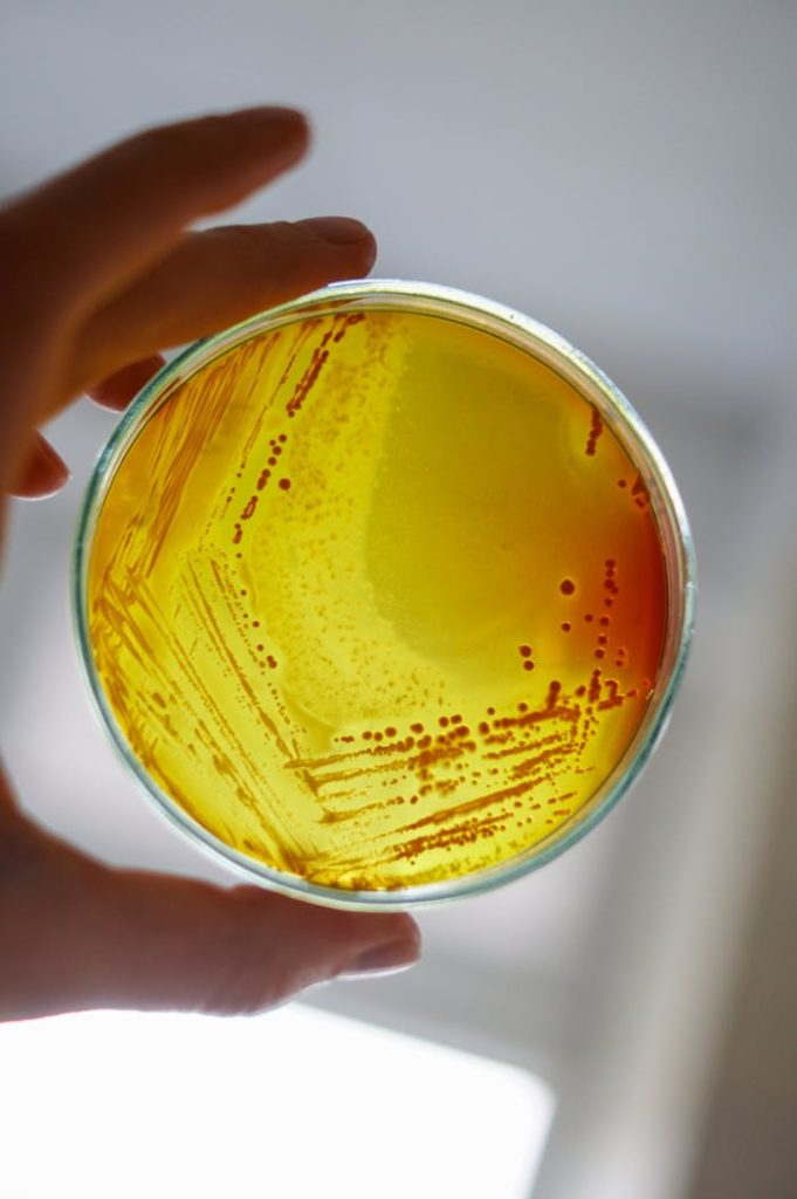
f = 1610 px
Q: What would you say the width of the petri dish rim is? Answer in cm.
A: 9.3 centimeters.
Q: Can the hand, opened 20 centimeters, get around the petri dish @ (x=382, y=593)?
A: Yes.
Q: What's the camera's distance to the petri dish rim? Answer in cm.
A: 24.5 centimeters.
